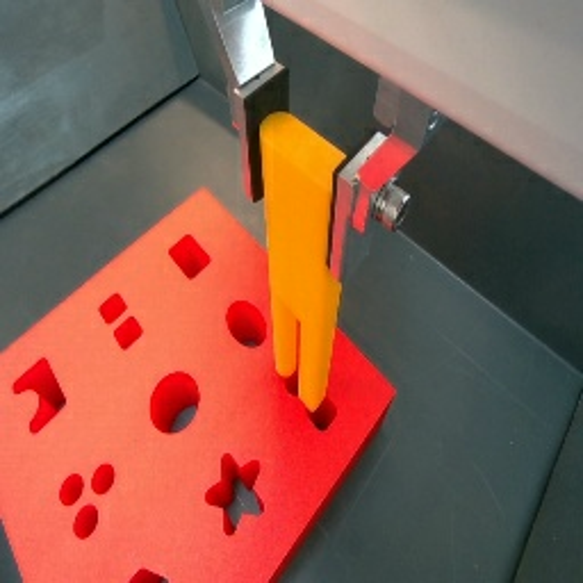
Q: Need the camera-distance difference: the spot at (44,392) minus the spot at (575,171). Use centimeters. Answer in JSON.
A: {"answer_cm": 22.3}
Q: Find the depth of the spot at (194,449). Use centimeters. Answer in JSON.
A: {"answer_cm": 23.7}
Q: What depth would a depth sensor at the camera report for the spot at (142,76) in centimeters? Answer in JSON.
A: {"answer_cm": 47.9}
